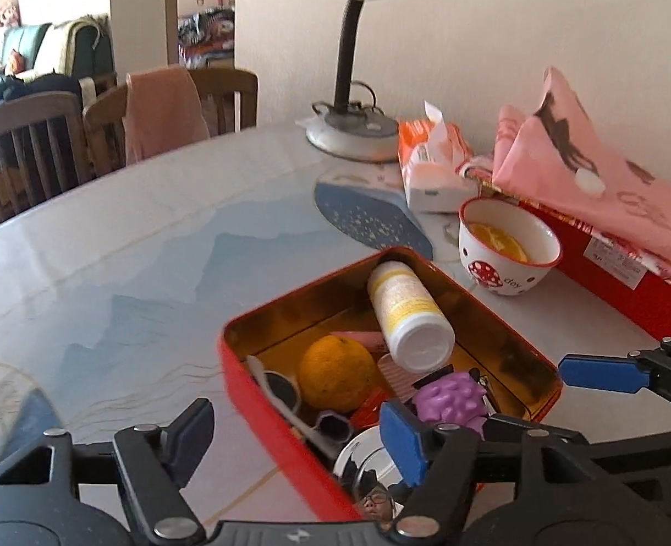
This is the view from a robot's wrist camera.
The depth of point (84, 91) is 1442 mm.
The real-world distance between point (27, 64) and point (521, 75) is approximately 2770 mm.
Between point (521, 75) and point (446, 190), the one lying at greater depth is point (521, 75).
The distance between the camera and point (27, 64) comes out to 1840 mm.
Measured from the camera, the closer of point (16, 202) and point (555, 252) is point (555, 252).
Straight-line distance, point (84, 91) to point (446, 190): 1705 mm.
From where the picture was taken, point (189, 492) is about 226 mm away.
